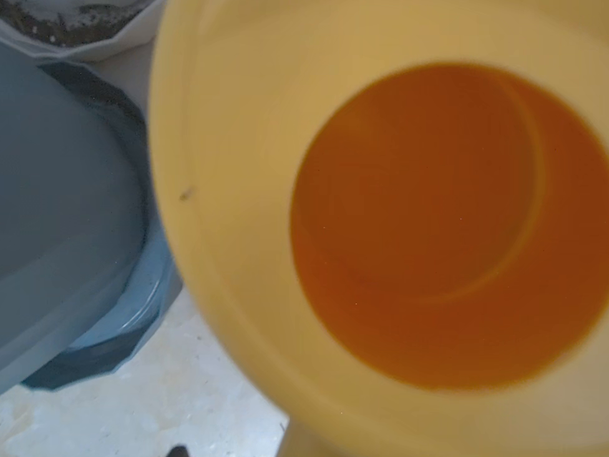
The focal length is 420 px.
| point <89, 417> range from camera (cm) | 20.2 |
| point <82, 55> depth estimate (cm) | 17.2 |
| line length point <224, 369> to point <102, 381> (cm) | 6.4 |
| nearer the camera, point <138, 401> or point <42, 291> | point <42, 291> |
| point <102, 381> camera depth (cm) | 20.0 |
